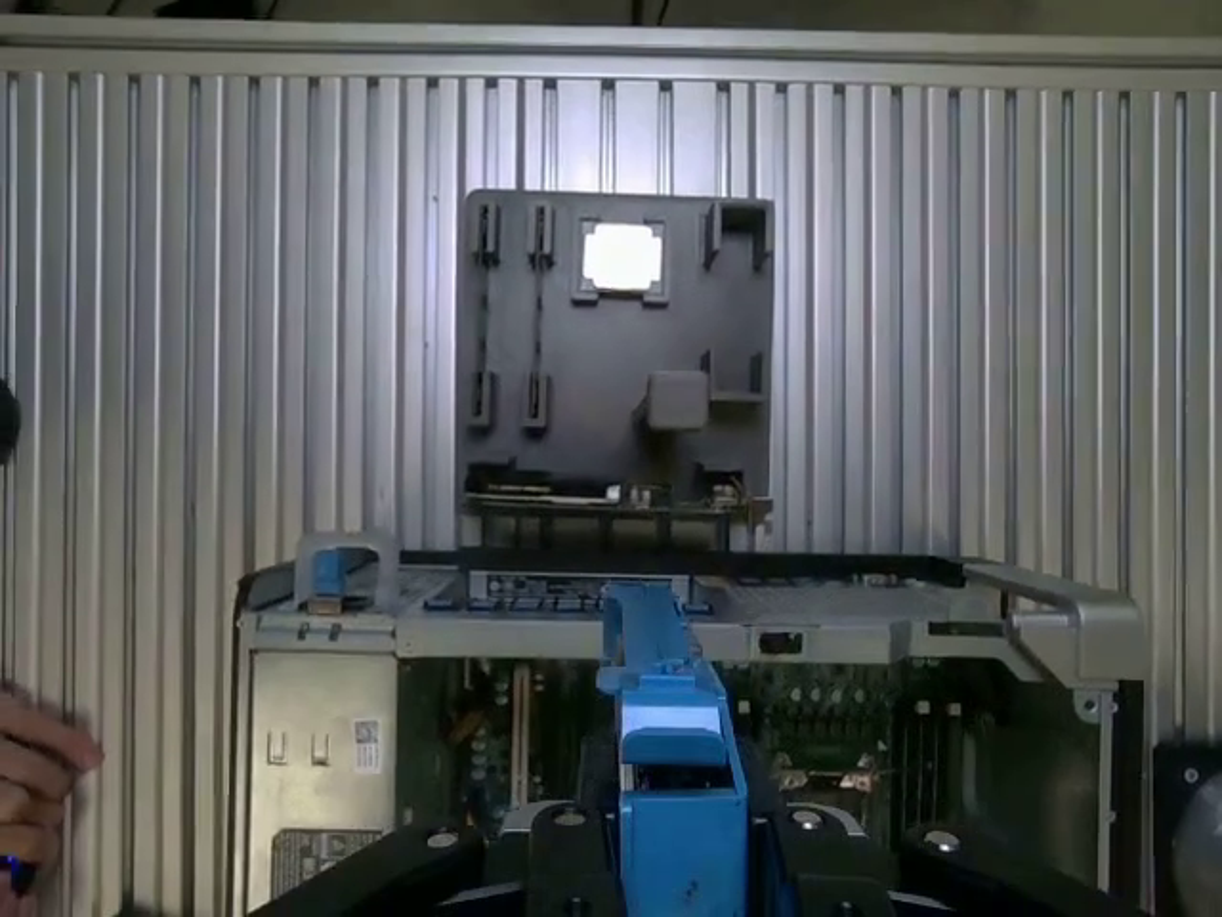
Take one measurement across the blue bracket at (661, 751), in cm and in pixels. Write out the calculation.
True span ~ 1.8 cm
Opposite edges: (620, 756), (735, 743)
Apparent span = sqrt((735 - 620)**2 + (756 - 743)**2) = 116 px
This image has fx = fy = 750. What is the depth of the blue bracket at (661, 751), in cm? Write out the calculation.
Distance from the camera = focal length * true span / apparent span = 750 * 1.8 / 116 = 11.6 cm
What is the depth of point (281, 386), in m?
0.503
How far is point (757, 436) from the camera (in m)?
0.498
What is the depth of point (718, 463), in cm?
49.6
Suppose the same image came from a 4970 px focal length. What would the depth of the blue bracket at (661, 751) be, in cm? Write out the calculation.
Distance from the camera = focal length * true span / apparent span = 4970 * 1.8 / 116 = 77.1 cm
